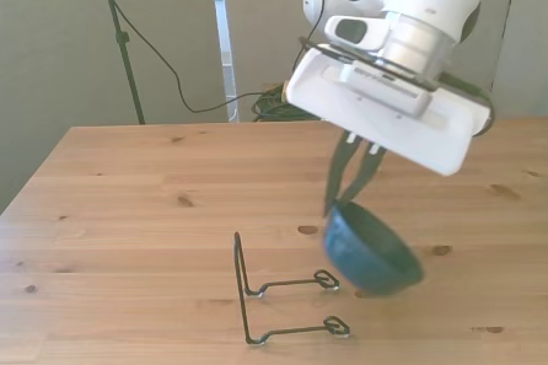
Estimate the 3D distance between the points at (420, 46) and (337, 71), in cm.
9.2
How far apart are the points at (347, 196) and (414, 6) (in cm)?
20.5
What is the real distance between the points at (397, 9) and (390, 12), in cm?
1.5
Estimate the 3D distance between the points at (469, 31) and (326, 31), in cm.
20.5
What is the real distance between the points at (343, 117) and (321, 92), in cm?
3.6
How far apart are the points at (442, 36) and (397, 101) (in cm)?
7.7
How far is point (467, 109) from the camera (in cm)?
48.5
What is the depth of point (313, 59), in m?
0.52
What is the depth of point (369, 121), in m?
0.51
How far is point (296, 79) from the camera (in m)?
0.53
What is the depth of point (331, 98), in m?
0.52
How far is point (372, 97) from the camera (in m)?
0.51
